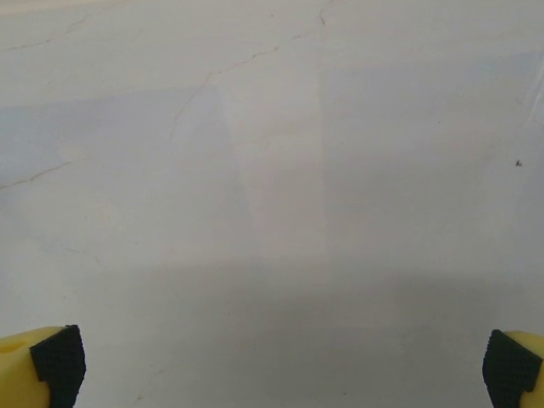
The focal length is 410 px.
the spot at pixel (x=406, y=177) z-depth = 20.8 centimetres
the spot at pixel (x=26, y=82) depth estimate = 31.2 centimetres
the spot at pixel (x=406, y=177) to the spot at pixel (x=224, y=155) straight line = 10.0 centimetres
